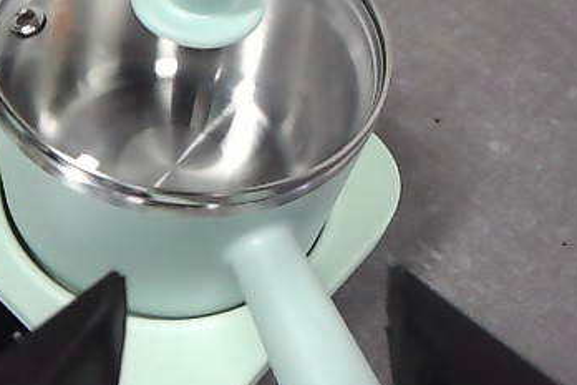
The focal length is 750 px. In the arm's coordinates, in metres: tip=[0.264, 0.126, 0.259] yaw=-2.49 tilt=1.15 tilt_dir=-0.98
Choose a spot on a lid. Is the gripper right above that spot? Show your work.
Lid: at (160, 5)
Going straight down, the gripper lands: below the picture
Offset right in the picture ≈ -0.027 m
Offset up in the picture ≈ 0.150 m
Picture right, in the arm's axes = (cos(yaw), sin(yaw)) = (cos(-2.49), sin(-2.49)) = (-0.795, -0.606)
Picture up, in the arm's axes = (-sin(yaw), cos(yaw)) = (0.606, -0.795)
Move = offset right · picture right + offset up · picture up = -0.027 · (-0.795, -0.606) + 0.150 · (0.606, -0.795) = (0.112, -0.103) m
Target = tip + move = (0.264, 0.126) + (0.112, -0.103) = (0.376, 0.023) m
Length of the move = √(0.112² + (-0.103)²) = 0.152 m
Lined up (within 0.02 m)? 0.152 ≥ 0.02, so no
